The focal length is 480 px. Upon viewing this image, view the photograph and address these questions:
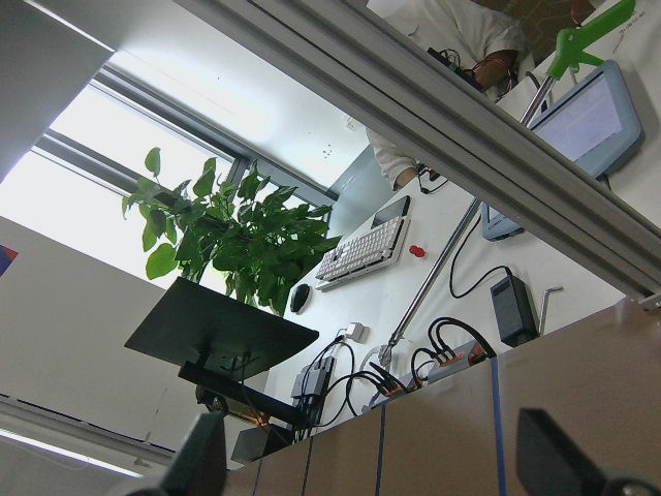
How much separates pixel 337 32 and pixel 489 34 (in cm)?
116.6

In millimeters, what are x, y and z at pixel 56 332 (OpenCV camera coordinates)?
(-1335, 407, 2315)

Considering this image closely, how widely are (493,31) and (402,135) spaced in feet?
3.729

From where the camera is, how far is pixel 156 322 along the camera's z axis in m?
1.076

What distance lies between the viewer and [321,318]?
141.3cm

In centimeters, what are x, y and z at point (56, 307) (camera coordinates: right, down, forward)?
(-137.0, 29.4, 237.6)

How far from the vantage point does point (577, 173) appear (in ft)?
1.264

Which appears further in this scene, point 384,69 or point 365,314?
point 365,314

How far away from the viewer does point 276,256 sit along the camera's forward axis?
3.024 metres

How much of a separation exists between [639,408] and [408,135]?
33.7 cm

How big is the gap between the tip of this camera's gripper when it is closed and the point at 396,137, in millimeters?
251

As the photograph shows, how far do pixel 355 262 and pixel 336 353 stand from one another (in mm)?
249

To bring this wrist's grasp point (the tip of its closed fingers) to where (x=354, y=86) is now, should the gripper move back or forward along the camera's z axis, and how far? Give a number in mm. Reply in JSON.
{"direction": "forward", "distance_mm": 177}

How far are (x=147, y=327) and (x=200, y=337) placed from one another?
0.131 metres

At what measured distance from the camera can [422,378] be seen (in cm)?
84.6

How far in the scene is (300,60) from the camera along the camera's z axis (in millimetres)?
331

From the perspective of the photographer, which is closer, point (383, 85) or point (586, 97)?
point (383, 85)

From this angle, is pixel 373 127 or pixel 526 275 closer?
pixel 373 127

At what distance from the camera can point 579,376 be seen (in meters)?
0.512

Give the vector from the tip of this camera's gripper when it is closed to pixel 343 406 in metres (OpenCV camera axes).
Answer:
(0.012, 0.290, 0.893)

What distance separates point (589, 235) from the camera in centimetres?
41.1

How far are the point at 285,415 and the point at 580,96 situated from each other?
922 mm

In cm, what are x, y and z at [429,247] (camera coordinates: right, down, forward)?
(21.4, -0.1, 106.5)

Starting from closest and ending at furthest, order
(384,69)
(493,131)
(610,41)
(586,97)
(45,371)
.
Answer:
(384,69)
(493,131)
(586,97)
(610,41)
(45,371)

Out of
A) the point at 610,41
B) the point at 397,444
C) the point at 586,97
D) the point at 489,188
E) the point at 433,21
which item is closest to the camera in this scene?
the point at 489,188

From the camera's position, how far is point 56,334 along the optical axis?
2309 mm

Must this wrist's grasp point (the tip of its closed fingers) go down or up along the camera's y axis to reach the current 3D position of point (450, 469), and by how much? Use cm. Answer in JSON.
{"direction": "down", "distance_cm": 22.4}
